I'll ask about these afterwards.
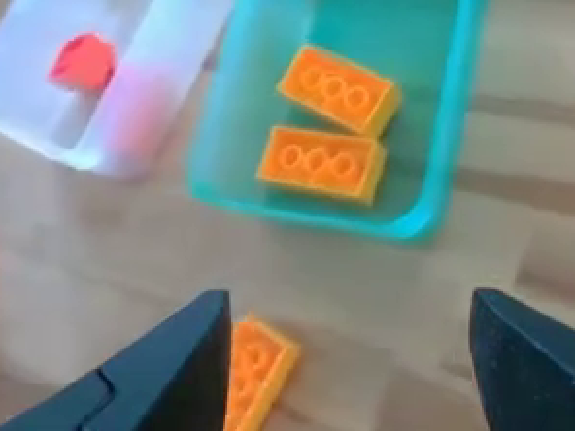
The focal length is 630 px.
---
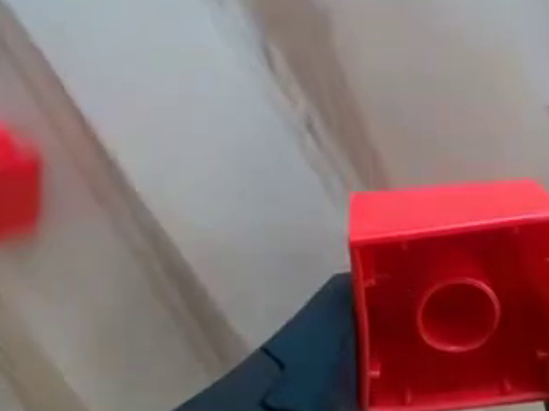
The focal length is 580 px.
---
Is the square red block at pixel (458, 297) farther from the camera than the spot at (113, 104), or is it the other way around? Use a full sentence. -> Comparing the square red block at pixel (458, 297) with the spot at (113, 104), the object at greater depth is the spot at (113, 104).
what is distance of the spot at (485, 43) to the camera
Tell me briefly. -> The depth of the spot at (485, 43) is 0.115 m.
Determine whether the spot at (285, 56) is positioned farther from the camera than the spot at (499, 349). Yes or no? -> Yes
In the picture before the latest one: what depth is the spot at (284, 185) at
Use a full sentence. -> The image puts the spot at (284, 185) at a depth of 0.352 m.
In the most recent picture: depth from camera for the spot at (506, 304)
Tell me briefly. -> The spot at (506, 304) is at a depth of 0.082 m.
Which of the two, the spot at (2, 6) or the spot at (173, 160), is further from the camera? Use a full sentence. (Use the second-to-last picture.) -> Between the spot at (173, 160) and the spot at (2, 6), the one that lies farther from the camera is the spot at (2, 6).
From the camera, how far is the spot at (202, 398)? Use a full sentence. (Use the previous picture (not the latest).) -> Relative to the camera, the spot at (202, 398) sits at a depth of 0.084 m.
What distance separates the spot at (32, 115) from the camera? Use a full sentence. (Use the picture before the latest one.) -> As far as I can tell, the spot at (32, 115) is 0.473 m from the camera.
